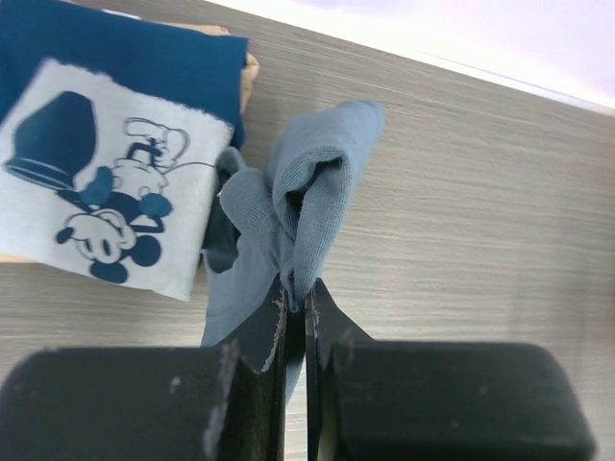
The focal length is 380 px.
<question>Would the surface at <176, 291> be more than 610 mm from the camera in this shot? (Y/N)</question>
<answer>N</answer>
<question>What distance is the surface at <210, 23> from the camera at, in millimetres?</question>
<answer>About 376 mm</answer>
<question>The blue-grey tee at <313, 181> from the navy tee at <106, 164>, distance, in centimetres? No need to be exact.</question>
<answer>About 22 cm</answer>
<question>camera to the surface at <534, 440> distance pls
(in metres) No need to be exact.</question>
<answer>About 0.03 m</answer>
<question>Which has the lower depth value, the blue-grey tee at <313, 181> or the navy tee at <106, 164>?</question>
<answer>The blue-grey tee</answer>
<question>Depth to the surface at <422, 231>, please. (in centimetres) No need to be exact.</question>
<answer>About 46 cm</answer>
